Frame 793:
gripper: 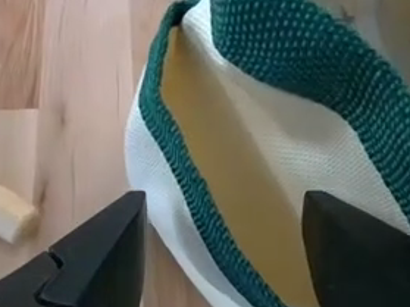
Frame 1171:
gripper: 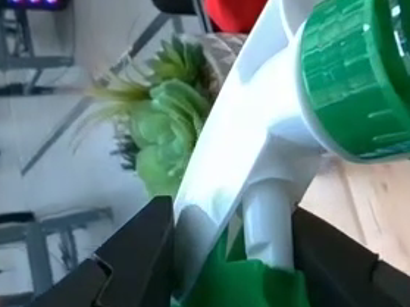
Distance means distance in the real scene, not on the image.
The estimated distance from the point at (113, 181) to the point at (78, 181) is 594 mm.
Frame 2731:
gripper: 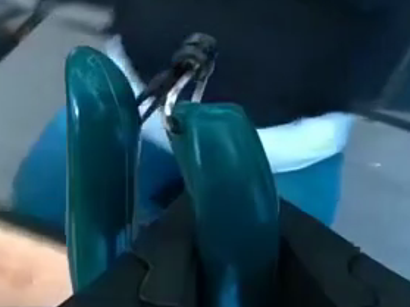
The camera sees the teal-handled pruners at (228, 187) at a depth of 79 mm.
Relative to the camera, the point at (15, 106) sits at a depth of 1530 mm.
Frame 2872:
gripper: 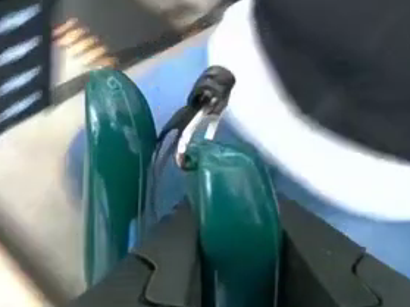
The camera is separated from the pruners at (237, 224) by 80 mm.
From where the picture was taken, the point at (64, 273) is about 310 mm away.
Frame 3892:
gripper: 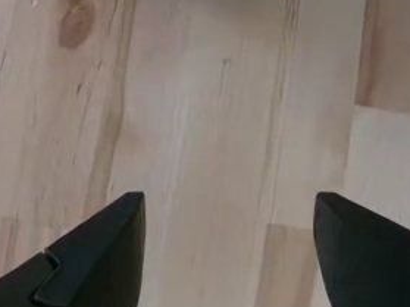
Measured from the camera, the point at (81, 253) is 74 mm away.
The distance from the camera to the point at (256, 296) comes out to 247 mm.
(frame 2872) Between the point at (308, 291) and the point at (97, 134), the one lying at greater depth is the point at (97, 134).
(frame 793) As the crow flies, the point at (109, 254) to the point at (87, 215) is 134 mm.
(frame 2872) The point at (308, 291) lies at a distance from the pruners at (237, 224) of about 16 mm.
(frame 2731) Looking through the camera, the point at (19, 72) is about 1650 mm away.
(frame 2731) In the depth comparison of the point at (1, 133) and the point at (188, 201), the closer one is the point at (188, 201).
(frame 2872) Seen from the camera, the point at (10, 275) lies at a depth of 300 mm.
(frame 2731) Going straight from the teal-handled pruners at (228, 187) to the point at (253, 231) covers 9 mm.
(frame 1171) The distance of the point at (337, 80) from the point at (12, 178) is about 4142 mm.
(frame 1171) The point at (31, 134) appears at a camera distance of 3790 mm.
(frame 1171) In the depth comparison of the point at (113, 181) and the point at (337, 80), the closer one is the point at (337, 80).
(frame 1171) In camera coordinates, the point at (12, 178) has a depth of 3882 mm.
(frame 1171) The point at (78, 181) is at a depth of 3295 mm.
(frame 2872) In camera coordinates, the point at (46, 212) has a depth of 337 mm.
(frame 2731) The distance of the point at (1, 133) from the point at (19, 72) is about 305 mm.
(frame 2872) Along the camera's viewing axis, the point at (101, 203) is 106 mm out.
